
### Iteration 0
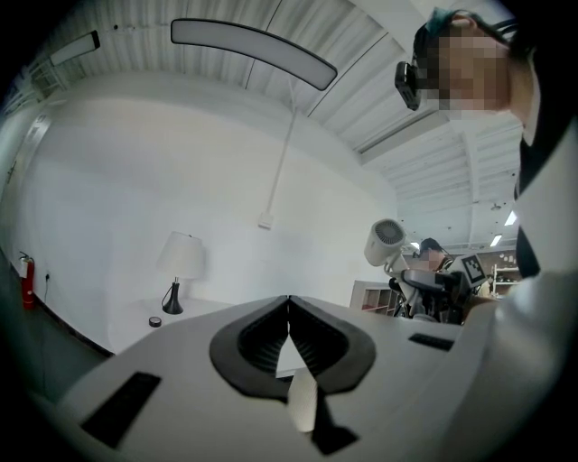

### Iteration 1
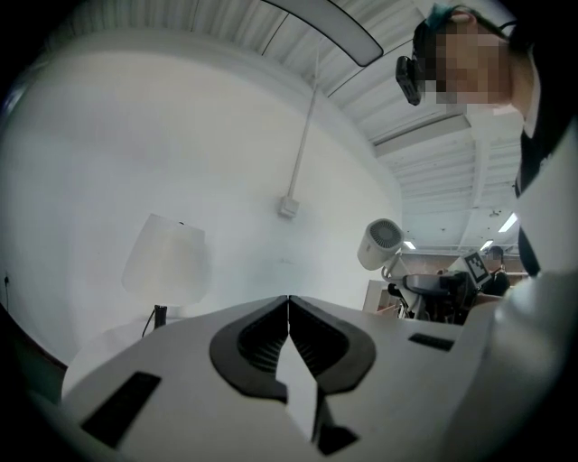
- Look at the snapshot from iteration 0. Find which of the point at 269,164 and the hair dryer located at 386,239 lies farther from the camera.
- The point at 269,164
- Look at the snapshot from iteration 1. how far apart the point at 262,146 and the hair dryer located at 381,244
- 712 mm
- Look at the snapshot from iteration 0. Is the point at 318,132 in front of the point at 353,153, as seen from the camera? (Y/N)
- Y
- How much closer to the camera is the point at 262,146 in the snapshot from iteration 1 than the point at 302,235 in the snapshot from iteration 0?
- 381 mm
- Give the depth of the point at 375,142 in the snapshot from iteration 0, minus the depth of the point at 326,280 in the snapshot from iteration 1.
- 558 mm
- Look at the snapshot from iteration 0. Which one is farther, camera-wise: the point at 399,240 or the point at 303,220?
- The point at 303,220
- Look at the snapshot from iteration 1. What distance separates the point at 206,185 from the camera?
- 512 mm
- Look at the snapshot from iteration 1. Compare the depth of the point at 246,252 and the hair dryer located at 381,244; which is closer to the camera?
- The hair dryer located at 381,244
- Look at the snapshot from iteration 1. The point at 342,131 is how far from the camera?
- 1063 mm
